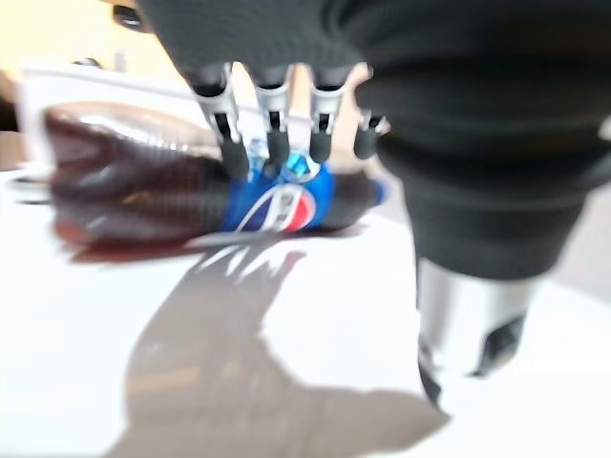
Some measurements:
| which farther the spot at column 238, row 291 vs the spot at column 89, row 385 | The spot at column 238, row 291 |
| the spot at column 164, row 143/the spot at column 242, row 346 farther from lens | The spot at column 164, row 143 |
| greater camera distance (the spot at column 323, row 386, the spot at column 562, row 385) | The spot at column 562, row 385 |
